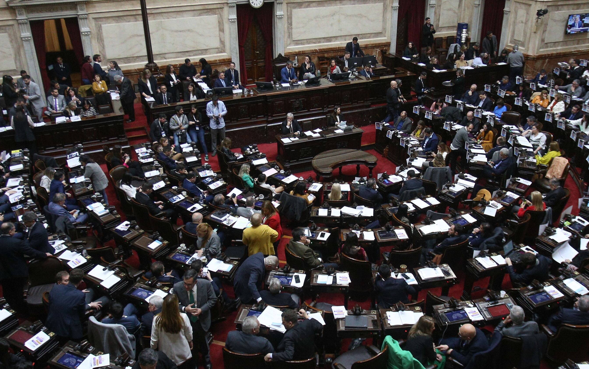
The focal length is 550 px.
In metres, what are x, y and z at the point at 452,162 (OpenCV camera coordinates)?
(4.06, -0.54, 14.08)

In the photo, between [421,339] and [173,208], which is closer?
[421,339]

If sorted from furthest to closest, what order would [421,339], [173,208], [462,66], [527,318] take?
[462,66] → [173,208] → [527,318] → [421,339]

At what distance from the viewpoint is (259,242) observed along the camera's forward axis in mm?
9522

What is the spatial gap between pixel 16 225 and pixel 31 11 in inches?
401

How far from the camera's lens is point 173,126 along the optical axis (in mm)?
15387

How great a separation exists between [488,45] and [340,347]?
16590 millimetres

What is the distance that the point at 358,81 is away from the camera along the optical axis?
60.9ft

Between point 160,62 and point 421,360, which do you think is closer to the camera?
point 421,360

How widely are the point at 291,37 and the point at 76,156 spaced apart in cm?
1024

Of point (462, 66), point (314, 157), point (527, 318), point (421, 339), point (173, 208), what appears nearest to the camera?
point (421, 339)

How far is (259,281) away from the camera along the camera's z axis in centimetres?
885

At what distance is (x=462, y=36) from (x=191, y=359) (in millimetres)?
19253

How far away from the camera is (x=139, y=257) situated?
10400 mm

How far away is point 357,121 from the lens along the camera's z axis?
18.5 meters

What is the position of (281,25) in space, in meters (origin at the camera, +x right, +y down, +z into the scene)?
(-0.46, -5.84, 20.67)

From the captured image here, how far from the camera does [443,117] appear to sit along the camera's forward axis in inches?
622

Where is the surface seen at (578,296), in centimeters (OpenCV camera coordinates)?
(433, 171, 824)

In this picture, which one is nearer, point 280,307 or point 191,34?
point 280,307

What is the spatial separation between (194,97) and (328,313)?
10.5 m

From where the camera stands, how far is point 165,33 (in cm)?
1928

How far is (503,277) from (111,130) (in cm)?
1143

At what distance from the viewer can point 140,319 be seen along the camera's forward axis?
328 inches
